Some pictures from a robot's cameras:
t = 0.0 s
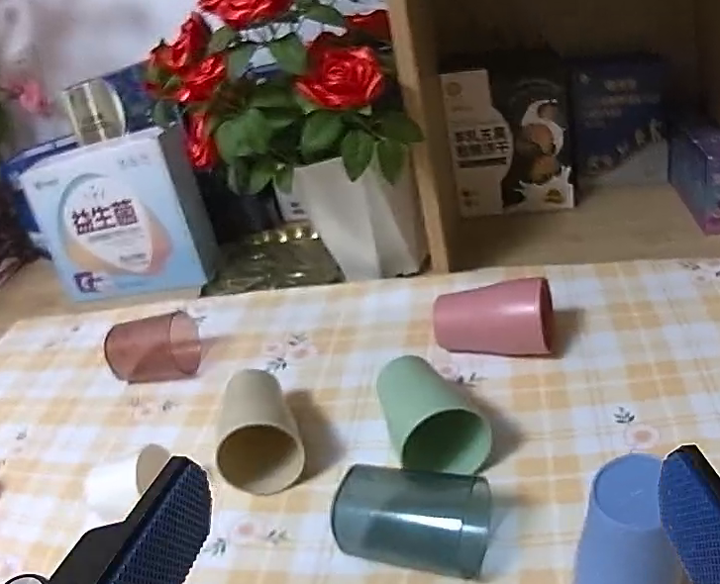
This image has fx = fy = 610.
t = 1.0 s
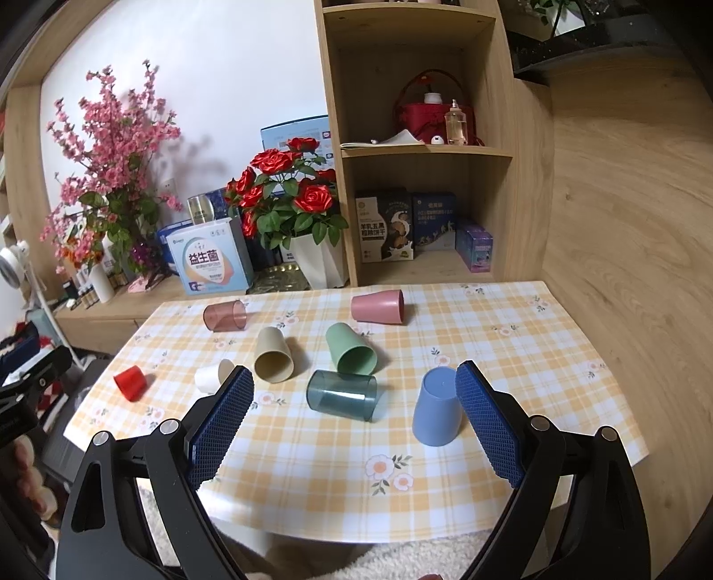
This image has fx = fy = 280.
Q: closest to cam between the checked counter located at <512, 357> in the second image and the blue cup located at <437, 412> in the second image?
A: the blue cup
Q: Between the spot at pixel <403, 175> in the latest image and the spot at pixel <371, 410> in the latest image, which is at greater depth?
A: the spot at pixel <403, 175> in the latest image
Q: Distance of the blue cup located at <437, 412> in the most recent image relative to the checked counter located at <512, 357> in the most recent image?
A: 252 mm
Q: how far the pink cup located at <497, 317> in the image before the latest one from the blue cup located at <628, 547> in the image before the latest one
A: 287 mm
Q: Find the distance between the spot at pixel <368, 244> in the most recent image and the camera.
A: 881 mm
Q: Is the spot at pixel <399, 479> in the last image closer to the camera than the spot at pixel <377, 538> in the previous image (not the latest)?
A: yes
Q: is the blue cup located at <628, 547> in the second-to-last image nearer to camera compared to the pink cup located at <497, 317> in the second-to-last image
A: yes
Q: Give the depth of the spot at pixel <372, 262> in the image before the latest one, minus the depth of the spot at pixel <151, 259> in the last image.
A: -254 mm
